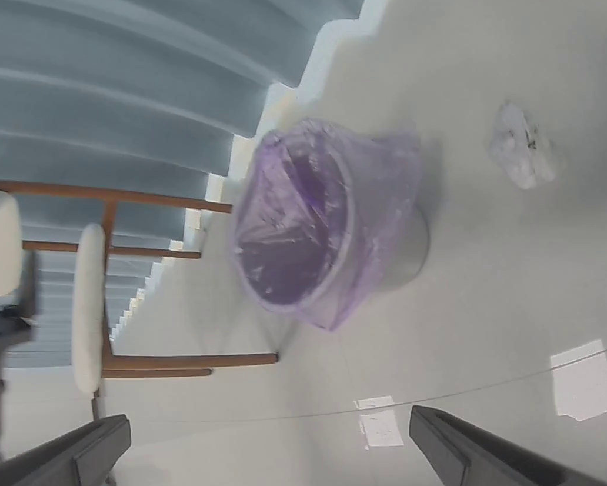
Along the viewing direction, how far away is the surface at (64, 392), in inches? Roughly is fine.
109 in.
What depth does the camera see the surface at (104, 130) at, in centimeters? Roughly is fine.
67 cm.
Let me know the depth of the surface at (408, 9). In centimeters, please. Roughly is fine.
54 cm.
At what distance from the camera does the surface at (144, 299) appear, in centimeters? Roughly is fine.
162 cm.
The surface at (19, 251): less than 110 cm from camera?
Yes.
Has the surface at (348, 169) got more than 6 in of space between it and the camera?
Yes.
